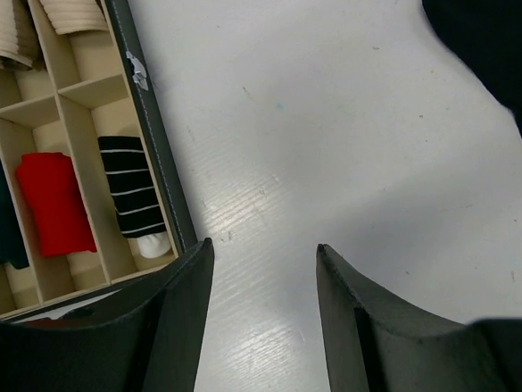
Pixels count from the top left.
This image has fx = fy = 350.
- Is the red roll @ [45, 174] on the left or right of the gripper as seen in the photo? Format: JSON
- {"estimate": "left"}
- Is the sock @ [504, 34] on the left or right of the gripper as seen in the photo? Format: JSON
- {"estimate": "right"}
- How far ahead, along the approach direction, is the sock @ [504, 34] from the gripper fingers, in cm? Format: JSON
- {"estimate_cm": 24.2}
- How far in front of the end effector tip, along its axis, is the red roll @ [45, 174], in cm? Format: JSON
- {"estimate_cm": 11.7}
